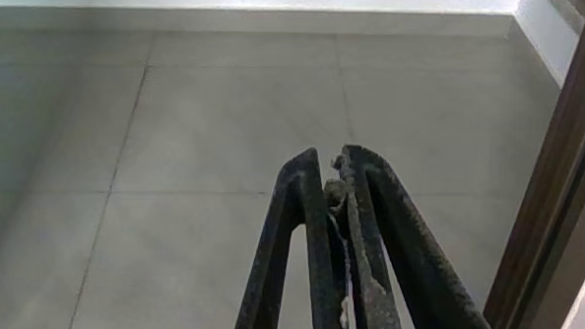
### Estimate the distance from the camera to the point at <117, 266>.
I'd say 1.25m.

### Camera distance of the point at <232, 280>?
Depth: 1.24m.

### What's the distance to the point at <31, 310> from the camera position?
Approximately 1.16m.

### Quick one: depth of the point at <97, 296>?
The depth is 1.19m.

